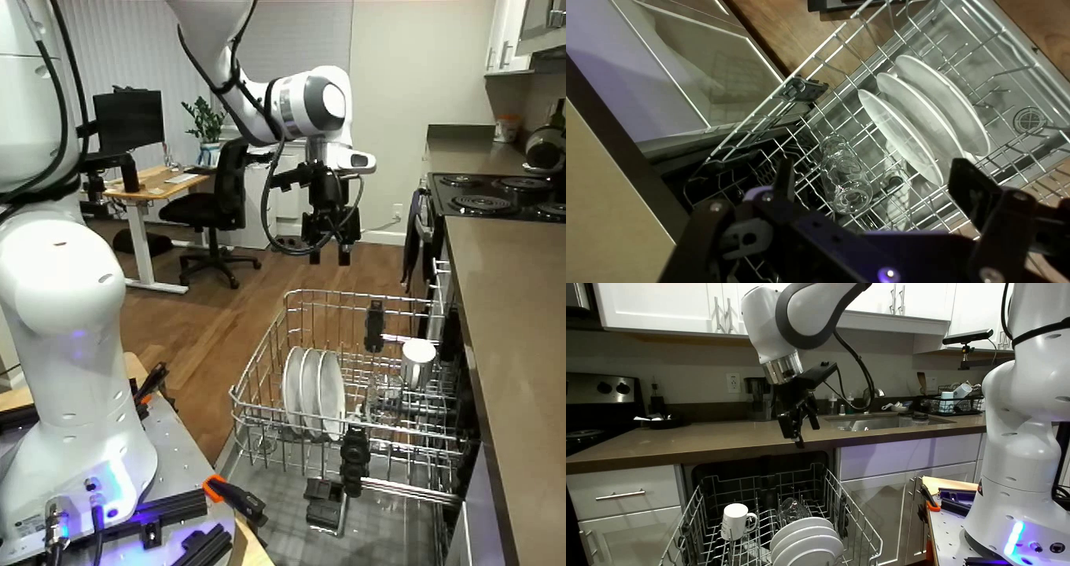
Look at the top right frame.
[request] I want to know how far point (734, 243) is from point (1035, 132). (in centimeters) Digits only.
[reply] 54.7
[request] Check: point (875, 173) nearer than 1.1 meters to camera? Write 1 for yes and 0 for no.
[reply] 1
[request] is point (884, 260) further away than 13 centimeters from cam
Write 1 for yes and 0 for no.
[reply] 0
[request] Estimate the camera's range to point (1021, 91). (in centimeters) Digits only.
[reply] 48.1
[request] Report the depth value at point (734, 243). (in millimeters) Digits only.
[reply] 111
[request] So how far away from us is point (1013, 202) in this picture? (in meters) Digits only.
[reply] 0.113
